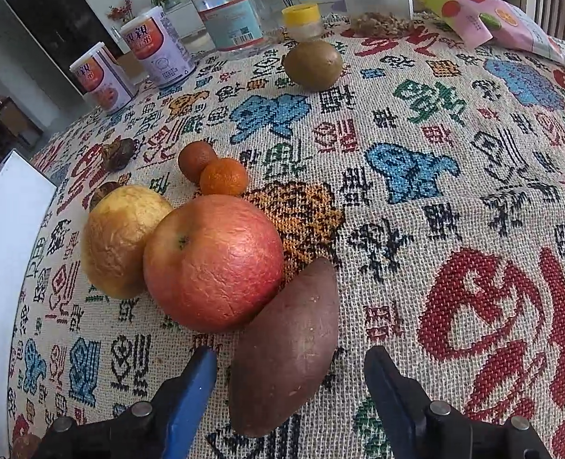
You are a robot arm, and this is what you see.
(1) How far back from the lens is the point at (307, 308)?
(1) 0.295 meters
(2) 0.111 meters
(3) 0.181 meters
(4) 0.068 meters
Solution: 2
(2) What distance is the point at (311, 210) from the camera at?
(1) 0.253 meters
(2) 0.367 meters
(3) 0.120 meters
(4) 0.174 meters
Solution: 4
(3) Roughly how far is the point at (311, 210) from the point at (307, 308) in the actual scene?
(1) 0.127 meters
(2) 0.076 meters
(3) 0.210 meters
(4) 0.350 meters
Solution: 2
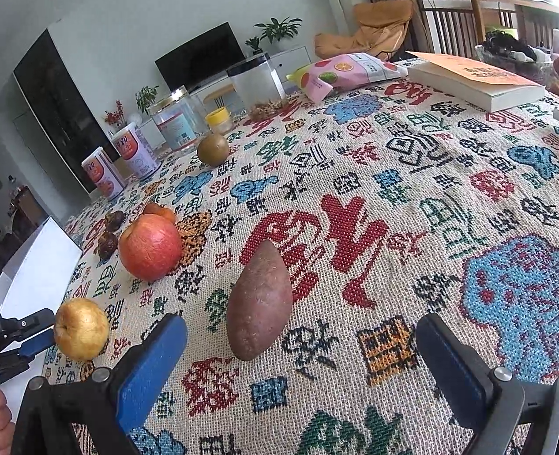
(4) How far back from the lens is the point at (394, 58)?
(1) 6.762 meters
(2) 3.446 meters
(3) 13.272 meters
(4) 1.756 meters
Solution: 4
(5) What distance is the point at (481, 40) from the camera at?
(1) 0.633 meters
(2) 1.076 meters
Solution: 2
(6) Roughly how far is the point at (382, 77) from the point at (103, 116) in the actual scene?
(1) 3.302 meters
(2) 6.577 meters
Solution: 1
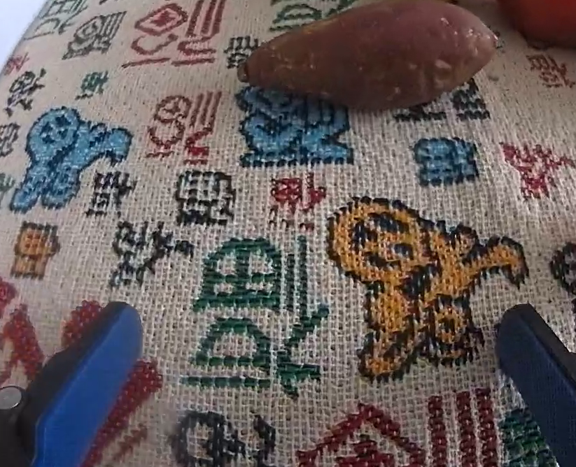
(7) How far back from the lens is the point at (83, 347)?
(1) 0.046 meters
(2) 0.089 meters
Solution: 2
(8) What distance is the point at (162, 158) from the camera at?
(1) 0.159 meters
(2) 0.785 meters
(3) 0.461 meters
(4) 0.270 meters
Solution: 1
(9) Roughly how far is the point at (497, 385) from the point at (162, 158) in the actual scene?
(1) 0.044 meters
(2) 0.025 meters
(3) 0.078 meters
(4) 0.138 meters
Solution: 4
